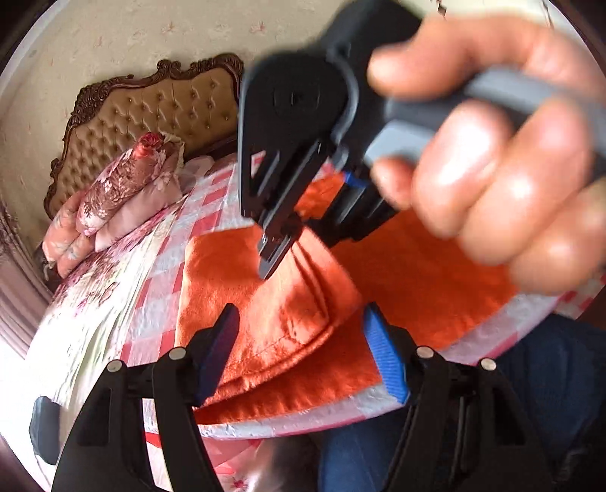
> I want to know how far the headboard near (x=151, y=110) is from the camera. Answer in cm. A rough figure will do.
approximately 106 cm
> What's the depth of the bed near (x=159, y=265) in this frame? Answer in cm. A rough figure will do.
approximately 30 cm
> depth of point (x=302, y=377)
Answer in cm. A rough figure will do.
approximately 12 cm
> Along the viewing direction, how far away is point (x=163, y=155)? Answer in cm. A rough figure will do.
approximately 93 cm
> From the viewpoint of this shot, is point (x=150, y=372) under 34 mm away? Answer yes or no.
no
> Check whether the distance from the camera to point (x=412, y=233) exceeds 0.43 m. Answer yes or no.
no
